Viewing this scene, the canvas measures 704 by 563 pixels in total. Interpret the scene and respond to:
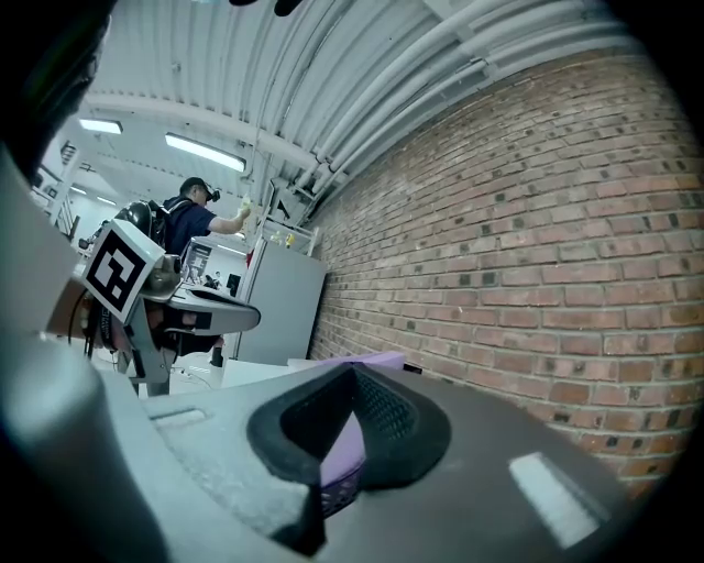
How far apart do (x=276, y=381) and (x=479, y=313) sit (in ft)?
1.844

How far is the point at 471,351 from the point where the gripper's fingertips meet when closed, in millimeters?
510

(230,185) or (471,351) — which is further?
(230,185)

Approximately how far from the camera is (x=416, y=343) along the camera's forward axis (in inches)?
23.11

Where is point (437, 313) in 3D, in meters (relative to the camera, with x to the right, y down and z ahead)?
(0.302, 0.125, 0.556)

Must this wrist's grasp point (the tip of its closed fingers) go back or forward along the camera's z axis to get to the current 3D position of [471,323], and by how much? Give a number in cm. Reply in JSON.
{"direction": "forward", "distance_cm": 34.1}

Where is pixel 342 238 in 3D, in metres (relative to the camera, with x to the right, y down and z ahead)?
(-0.092, -0.355, 1.406)

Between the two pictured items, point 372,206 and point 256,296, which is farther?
point 372,206

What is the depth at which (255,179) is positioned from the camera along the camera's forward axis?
234.1 cm

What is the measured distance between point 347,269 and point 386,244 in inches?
15.03

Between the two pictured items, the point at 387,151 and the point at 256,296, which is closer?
the point at 256,296

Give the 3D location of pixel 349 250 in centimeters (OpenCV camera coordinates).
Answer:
(-3.1, -21.9, 123.8)

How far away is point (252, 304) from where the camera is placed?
0.983 metres

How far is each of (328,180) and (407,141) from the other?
3.181 feet

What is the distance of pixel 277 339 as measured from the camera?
1.062 meters

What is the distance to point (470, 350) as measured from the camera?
0.424m

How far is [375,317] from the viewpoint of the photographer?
809mm

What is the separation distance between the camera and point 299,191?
207.1 cm

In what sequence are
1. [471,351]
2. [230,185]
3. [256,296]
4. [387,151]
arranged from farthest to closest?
[230,185], [387,151], [256,296], [471,351]

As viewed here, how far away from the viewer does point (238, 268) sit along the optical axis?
5314 millimetres

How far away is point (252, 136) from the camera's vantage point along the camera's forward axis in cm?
136.2

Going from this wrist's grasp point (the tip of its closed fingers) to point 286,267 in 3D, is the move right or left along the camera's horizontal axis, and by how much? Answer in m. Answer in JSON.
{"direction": "left", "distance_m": 0.465}

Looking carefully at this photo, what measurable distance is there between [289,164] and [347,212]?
1389 millimetres

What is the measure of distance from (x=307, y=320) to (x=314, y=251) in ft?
3.326

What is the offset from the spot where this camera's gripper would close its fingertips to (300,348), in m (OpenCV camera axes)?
(-0.384, 0.460, 1.051)

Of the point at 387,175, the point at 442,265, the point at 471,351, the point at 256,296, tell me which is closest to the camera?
the point at 471,351

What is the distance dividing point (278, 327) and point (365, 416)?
1.149 m
